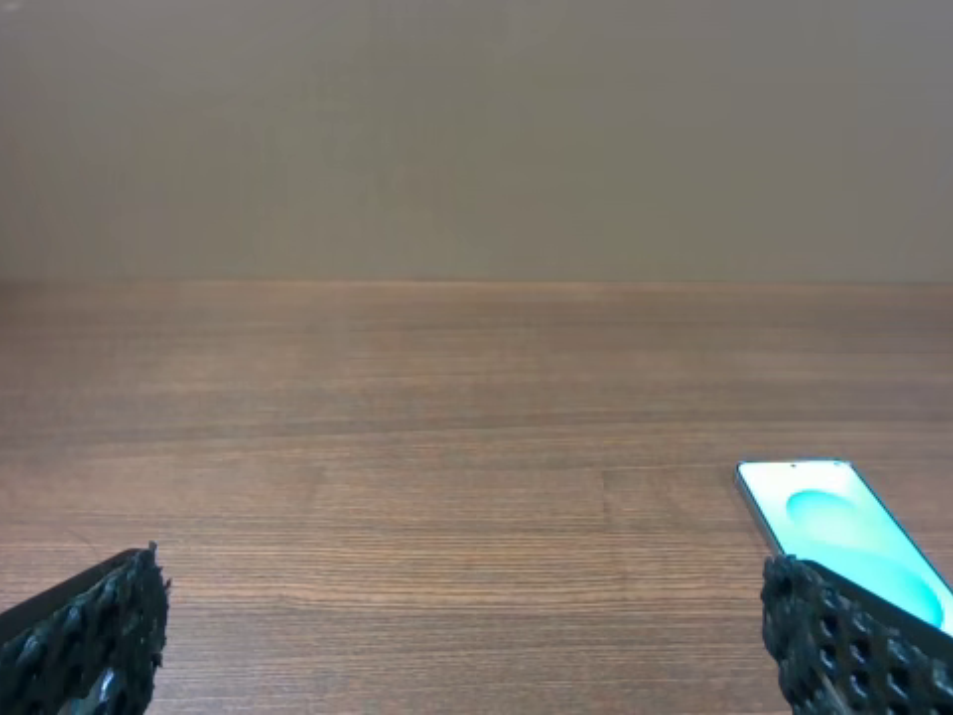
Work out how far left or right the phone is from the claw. Right 18.5 cm.
